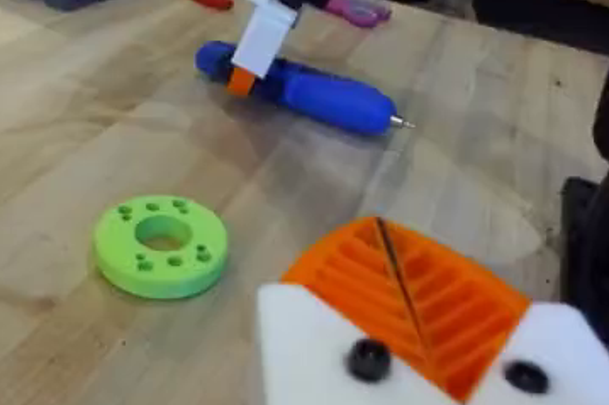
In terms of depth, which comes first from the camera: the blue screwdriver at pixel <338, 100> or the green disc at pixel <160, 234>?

The green disc

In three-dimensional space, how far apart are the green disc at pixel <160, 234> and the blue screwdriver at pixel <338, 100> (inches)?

9.2 in

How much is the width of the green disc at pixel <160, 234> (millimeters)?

84 mm

